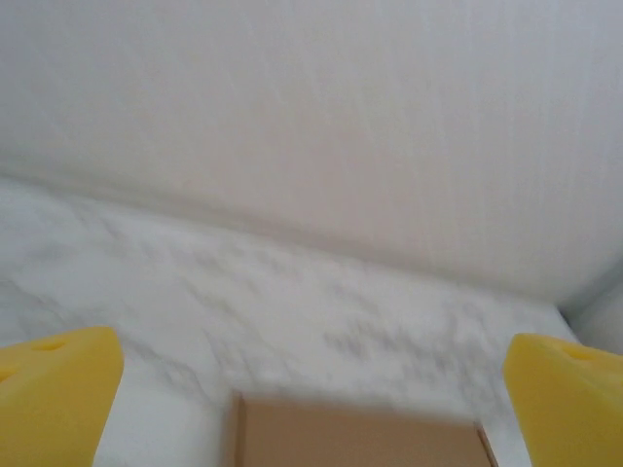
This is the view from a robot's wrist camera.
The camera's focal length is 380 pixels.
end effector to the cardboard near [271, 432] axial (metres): 0.14
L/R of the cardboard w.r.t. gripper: left
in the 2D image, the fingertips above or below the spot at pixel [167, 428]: above
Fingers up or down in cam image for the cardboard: down
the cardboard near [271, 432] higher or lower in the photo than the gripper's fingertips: lower
